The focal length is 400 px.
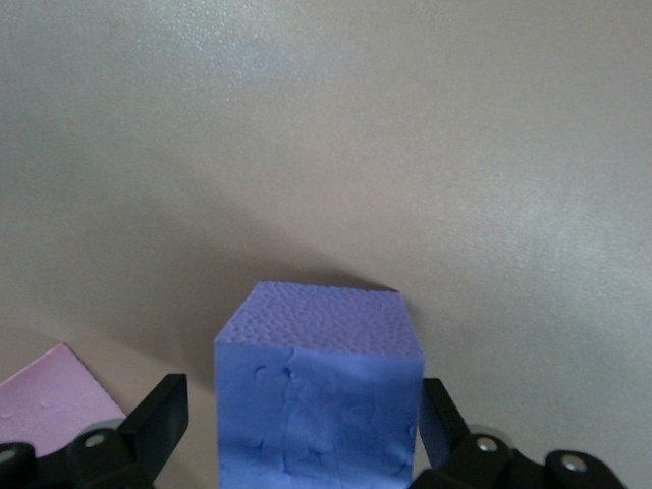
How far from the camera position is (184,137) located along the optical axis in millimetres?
155

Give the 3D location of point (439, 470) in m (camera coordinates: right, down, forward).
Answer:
(0.025, 0.050, 0.088)

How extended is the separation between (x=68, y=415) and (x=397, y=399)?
0.138m

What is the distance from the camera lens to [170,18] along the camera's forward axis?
145 millimetres

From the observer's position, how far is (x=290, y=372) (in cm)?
10.9

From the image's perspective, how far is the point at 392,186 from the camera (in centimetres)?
15.5

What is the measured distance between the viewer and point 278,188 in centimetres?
15.7

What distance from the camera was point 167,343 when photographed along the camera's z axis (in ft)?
0.577

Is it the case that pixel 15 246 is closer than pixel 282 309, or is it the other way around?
pixel 282 309

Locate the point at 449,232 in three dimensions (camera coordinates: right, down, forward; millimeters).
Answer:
(48, -6, 158)

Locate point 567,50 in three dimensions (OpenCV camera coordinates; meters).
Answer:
(0.086, -0.071, 0.141)

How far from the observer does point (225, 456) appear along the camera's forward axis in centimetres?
11.5

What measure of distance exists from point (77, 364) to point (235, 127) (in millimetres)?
128

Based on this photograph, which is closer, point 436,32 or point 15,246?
point 436,32

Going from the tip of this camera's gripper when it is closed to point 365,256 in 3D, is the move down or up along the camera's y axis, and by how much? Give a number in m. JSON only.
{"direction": "up", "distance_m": 0.059}

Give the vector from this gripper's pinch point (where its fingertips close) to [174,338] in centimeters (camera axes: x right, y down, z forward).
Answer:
(-5.8, -2.2, 1.1)

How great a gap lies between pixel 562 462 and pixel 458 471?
0.028 meters

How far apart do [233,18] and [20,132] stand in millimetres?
98

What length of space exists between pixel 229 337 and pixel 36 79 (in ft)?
0.434

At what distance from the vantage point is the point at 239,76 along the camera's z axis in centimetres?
14.9

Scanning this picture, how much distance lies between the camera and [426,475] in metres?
0.086

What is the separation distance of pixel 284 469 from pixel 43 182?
0.148 metres

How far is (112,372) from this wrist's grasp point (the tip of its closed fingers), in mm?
91

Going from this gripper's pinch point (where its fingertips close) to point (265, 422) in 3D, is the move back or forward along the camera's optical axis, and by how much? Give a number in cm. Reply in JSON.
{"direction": "back", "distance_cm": 5.2}
